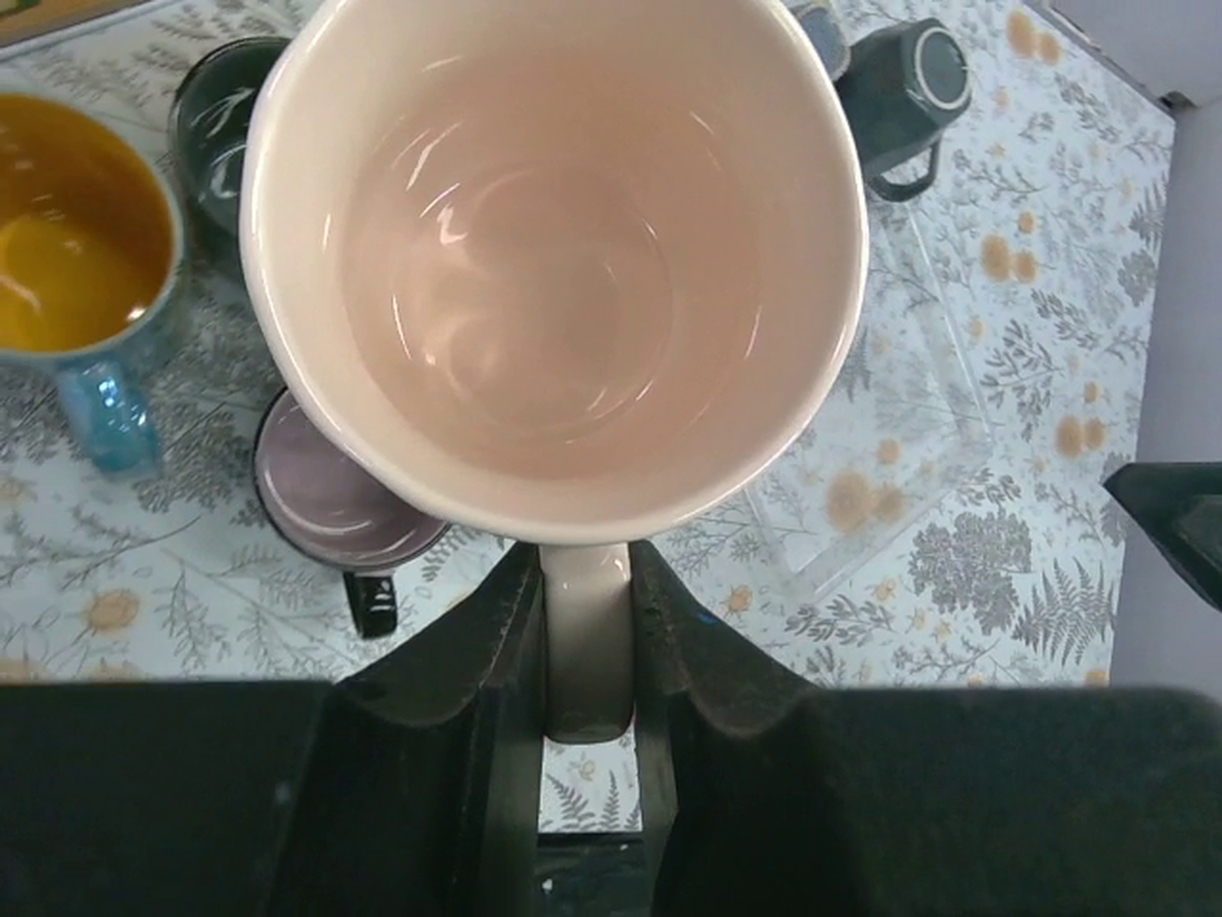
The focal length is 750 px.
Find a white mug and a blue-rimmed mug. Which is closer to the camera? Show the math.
White mug: at (554, 234), depth ≈ 14.0 cm
Blue-rimmed mug: at (90, 220), depth ≈ 32.5 cm
Depths: 14.0 < 32.5
Answer: white mug
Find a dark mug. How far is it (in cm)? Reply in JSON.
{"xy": [905, 85], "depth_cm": 42.2}
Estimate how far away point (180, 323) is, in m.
0.311
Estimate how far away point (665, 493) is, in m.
0.113
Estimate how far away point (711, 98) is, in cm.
11.9
